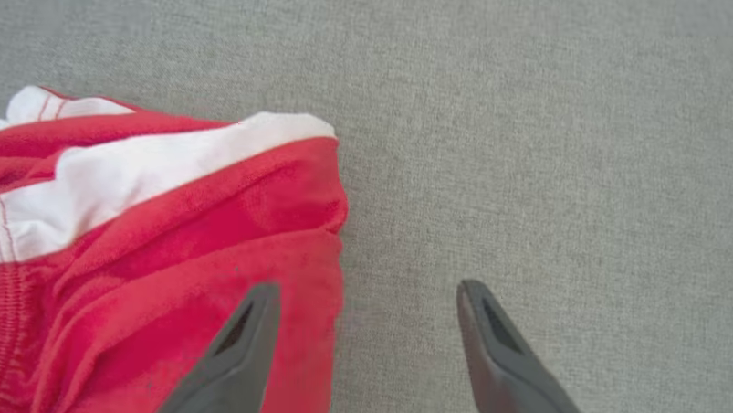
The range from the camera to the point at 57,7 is 0.213 metres.
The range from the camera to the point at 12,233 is 0.143 metres.
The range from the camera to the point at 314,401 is 0.149 metres.
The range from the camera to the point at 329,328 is 0.151 metres.
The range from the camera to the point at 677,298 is 0.199 metres.
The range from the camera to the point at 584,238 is 0.201 metres.
